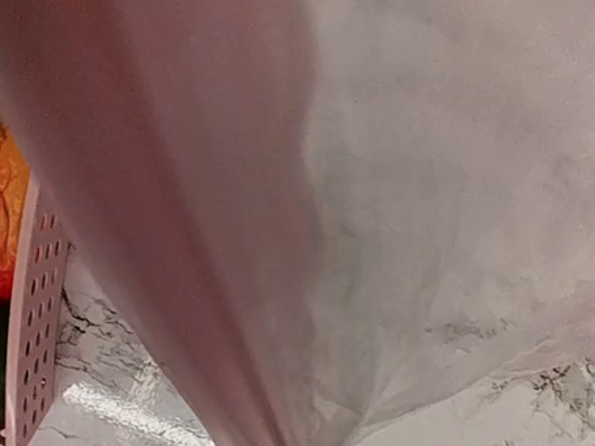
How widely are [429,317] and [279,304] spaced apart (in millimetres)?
96

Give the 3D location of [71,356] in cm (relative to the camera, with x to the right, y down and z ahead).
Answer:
(-13.2, 7.7, 23.3)

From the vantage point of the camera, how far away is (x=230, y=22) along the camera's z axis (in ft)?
0.79

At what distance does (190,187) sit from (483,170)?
182 millimetres

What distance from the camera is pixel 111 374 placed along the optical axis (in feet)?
0.78

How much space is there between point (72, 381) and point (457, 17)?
13.20 inches

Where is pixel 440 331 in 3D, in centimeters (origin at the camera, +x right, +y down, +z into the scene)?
(9.1, 6.9, 27.3)

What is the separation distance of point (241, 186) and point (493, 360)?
20.5cm

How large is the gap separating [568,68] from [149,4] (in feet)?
0.96

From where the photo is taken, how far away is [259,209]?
0.822ft

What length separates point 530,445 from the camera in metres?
0.29

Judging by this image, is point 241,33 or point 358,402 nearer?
point 241,33

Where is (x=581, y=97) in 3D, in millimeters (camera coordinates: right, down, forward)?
(217, -99, 291)

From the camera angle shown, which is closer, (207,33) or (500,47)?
(207,33)

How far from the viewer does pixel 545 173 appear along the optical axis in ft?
0.94

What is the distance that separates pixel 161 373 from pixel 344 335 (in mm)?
111

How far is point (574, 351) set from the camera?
298mm

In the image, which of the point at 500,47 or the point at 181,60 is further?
the point at 500,47

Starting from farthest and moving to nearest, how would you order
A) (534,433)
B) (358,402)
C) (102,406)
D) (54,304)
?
(534,433), (358,402), (102,406), (54,304)

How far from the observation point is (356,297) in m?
0.26

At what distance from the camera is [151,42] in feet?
0.73

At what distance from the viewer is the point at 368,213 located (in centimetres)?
26.2

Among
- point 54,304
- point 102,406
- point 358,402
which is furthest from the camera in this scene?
point 358,402
